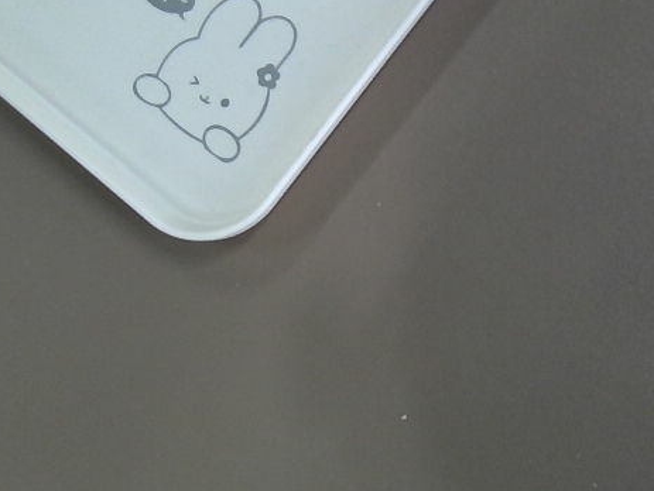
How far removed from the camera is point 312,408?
0.24 m

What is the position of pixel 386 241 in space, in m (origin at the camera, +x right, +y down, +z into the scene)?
(0.023, -0.001, 0.247)

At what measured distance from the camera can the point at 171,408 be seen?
0.26 meters

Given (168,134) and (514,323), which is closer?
(514,323)

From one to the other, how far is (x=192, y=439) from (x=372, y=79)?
0.16 meters

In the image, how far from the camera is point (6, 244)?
0.29 metres

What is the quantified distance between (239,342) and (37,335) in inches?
3.51

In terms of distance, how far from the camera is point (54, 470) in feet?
0.86

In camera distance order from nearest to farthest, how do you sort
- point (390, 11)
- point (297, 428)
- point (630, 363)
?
point (630, 363) → point (297, 428) → point (390, 11)

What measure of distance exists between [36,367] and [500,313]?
0.19 metres

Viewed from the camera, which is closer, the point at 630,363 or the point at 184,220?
the point at 630,363

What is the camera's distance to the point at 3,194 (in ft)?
0.96

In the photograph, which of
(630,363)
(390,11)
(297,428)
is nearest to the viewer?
(630,363)

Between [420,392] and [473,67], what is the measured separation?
0.412 ft

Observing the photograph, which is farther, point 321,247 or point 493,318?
point 321,247

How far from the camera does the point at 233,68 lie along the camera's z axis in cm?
27.5

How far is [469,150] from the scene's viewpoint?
0.807 ft

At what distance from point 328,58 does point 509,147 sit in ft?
0.27

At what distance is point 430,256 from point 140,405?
12.8 centimetres

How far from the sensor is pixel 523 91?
24.5 centimetres

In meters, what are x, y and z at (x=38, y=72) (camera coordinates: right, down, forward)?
(-0.128, -0.077, 0.298)

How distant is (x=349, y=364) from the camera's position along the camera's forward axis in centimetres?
24.2

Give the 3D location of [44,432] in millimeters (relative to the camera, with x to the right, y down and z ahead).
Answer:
(-114, 76, 266)
